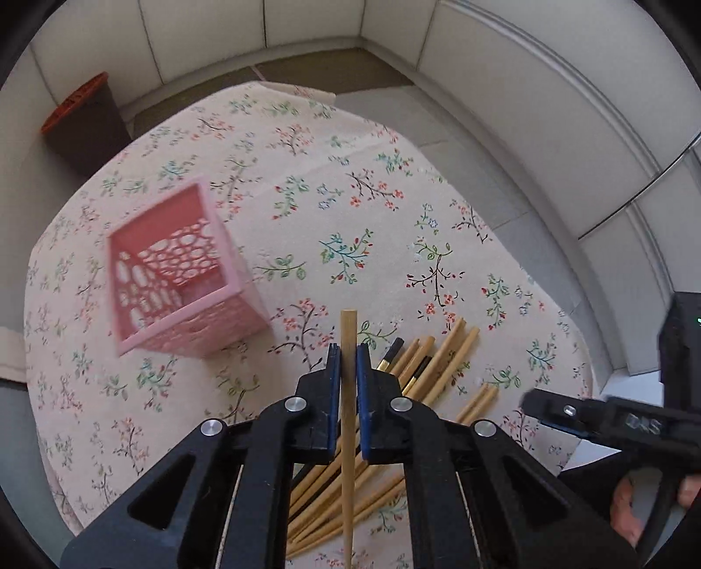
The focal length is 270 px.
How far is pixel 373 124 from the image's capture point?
289mm

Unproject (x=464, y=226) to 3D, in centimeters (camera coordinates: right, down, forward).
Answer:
(11.4, -5.9, 24.8)

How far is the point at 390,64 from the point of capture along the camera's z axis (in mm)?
831

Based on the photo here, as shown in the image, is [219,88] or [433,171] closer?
[433,171]

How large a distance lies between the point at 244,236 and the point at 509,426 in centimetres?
29.0

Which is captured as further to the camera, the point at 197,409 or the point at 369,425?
the point at 197,409

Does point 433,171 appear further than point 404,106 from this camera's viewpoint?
No

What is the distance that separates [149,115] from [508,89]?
1141mm

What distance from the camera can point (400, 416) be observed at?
0.07 m

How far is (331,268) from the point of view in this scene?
21.7 cm

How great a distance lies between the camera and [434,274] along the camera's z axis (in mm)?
226

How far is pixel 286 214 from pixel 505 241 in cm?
56.1

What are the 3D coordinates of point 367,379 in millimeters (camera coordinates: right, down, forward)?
(6, 34, 93)

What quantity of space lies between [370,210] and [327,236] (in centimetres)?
4.8

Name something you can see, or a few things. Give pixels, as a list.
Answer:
- empty pink perforated square basket [175,272]

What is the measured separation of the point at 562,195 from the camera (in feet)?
1.68

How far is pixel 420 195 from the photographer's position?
0.25 metres

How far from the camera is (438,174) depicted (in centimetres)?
26.8
